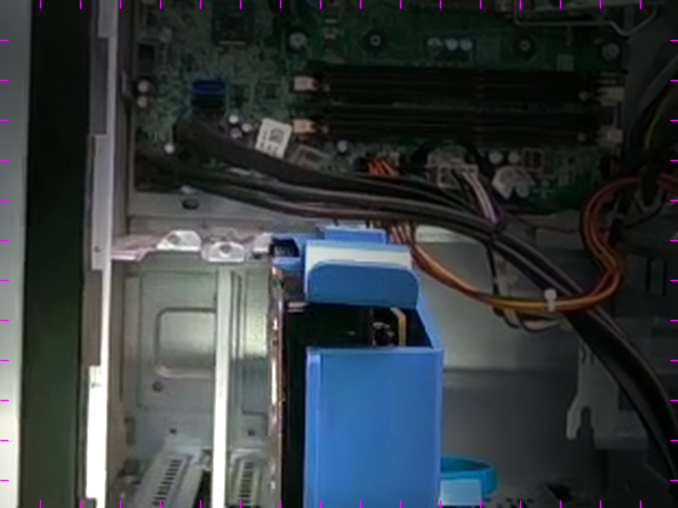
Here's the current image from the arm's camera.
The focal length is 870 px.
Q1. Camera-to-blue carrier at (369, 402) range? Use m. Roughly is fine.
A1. 0.14 m.

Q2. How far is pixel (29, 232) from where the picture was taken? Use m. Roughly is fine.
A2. 0.27 m.

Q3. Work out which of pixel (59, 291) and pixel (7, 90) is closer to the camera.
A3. Pixel (59, 291).

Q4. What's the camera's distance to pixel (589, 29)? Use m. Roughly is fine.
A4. 0.43 m.

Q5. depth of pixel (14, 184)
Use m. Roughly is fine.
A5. 0.44 m.

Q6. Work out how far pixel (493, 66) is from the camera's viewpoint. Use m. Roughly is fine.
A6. 0.43 m.

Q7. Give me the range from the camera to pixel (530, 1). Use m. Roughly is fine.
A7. 0.43 m.

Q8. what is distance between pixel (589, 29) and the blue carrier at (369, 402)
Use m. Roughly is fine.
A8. 0.35 m.

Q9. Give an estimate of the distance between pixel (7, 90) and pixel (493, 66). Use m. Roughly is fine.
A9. 0.25 m.

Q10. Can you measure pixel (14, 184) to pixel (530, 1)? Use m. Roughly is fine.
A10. 0.28 m.

